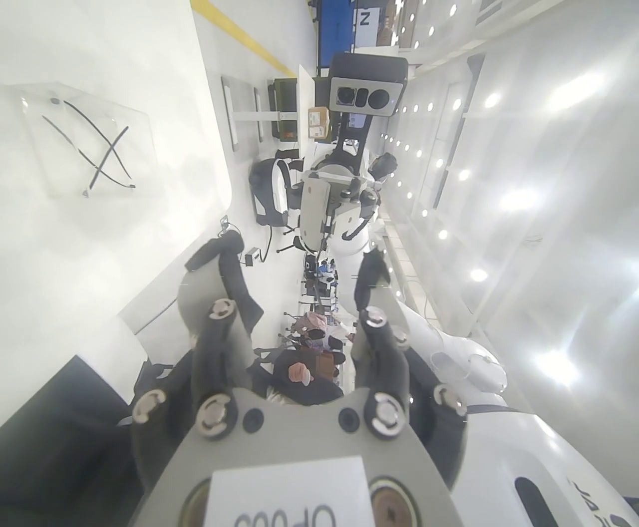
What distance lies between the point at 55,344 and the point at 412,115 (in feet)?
24.635

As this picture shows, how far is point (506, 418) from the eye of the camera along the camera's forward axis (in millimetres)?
352

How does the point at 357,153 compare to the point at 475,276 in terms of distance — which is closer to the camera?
the point at 357,153

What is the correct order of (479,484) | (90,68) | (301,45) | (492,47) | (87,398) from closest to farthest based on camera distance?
(90,68) → (479,484) → (87,398) → (301,45) → (492,47)

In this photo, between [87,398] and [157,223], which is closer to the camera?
[157,223]

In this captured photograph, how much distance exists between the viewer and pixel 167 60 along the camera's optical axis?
0.334 metres

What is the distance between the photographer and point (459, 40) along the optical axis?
176.62 inches

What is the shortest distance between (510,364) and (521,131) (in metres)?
3.857

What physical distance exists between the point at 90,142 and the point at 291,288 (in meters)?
4.122

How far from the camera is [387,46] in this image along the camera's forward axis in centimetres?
481.3

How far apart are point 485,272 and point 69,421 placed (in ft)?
17.587

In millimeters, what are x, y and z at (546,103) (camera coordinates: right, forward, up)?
(3642, 3386, 2413)

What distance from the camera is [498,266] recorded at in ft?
12.992

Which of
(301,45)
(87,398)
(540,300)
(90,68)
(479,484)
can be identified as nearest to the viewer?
(90,68)

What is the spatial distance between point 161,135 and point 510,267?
5.040 m

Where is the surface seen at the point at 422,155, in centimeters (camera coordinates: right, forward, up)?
(301.0, 581.7, 277.7)

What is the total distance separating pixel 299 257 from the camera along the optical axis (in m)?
4.677

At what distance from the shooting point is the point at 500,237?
12.959 ft

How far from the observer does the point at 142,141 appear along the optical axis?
0.302 meters

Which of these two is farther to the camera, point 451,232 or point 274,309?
point 451,232

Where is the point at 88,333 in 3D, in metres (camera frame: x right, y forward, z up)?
(-0.243, 0.248, -0.079)

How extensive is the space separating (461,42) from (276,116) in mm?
5263

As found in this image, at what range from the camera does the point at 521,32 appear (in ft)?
12.298
